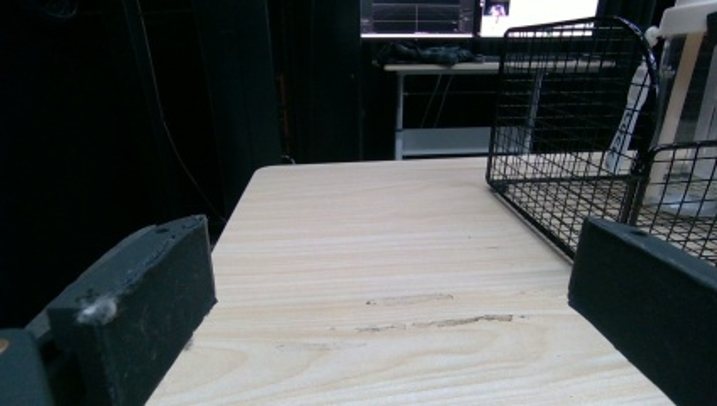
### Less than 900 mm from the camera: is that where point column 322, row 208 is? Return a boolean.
true

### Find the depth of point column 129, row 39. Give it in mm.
1121

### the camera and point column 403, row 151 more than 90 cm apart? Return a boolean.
true

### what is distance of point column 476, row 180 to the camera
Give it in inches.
17.6

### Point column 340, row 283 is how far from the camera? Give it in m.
0.259

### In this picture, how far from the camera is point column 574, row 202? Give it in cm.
37.5

